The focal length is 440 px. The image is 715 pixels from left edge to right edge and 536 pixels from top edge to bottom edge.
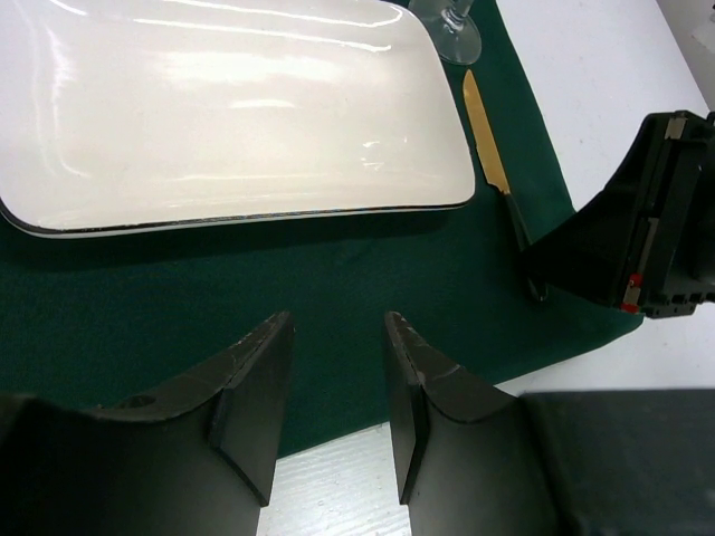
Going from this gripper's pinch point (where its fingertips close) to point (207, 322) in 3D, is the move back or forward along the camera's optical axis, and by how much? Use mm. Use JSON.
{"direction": "forward", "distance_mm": 60}

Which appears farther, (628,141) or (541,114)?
(628,141)

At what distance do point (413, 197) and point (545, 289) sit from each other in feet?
0.395

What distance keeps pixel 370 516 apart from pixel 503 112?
0.312 m

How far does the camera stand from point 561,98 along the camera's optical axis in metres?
0.413

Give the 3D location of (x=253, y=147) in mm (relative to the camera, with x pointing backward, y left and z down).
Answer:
(-229, 56, -66)

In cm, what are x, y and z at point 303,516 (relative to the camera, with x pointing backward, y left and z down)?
(-20.4, 2.7, 11.4)

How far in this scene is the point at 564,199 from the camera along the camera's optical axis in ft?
1.156

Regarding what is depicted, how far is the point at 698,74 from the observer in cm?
57.7

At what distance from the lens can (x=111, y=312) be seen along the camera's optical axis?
19.4cm

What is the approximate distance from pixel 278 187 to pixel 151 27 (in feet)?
0.348

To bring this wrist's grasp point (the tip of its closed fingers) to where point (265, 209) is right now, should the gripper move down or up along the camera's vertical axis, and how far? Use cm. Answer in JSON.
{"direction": "up", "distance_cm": 4.8}

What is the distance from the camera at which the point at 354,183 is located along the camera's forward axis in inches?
9.71

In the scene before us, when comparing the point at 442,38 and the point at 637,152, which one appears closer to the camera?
the point at 637,152

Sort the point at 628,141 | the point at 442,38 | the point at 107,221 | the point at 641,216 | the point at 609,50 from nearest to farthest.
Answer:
the point at 107,221
the point at 641,216
the point at 442,38
the point at 628,141
the point at 609,50

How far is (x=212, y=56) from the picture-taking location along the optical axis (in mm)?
236

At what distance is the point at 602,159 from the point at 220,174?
0.360 meters

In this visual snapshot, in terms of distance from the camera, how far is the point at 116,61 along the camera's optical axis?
211 mm

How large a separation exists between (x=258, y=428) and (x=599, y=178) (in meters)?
0.402

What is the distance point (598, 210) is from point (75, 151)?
0.264 metres

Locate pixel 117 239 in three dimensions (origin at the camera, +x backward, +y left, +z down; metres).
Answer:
(-0.205, 0.115, -0.016)

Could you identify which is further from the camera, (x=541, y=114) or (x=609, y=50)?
(x=609, y=50)

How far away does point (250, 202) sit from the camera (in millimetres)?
214

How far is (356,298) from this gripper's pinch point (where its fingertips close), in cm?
9.8

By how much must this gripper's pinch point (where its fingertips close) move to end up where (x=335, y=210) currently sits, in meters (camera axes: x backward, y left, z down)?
(-0.075, 0.007, -0.049)

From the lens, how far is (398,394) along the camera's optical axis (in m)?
0.107

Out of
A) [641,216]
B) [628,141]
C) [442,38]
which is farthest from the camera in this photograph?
[628,141]
